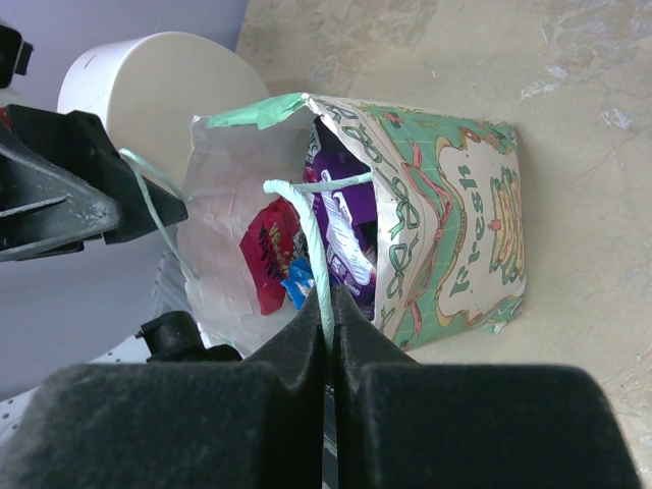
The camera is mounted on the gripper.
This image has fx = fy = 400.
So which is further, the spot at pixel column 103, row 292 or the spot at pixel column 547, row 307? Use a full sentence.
From the camera's viewpoint, the farther of the spot at pixel column 103, row 292 and the spot at pixel column 547, row 307 is the spot at pixel column 103, row 292.
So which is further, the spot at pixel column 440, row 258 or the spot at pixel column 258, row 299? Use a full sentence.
From the camera's viewpoint, the farther of the spot at pixel column 440, row 258 and the spot at pixel column 258, row 299 is the spot at pixel column 258, row 299.
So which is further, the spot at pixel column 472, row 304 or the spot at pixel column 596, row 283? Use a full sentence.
From the camera's viewpoint, the farther of the spot at pixel column 472, row 304 and the spot at pixel column 596, row 283 is the spot at pixel column 596, row 283.
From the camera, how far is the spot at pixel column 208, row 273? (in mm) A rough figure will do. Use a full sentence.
Measured from the camera, the spot at pixel column 208, row 273 is 306 mm away.
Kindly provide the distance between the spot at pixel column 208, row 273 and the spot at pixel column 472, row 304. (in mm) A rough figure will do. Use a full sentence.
Measured in 3D, the distance from the spot at pixel column 208, row 273 to the spot at pixel column 472, row 304 is 196 mm.
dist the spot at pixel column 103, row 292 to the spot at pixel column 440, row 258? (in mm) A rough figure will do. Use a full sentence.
In the real scene, the spot at pixel column 103, row 292 and the spot at pixel column 440, row 258 are separated by 716 mm, point to point.
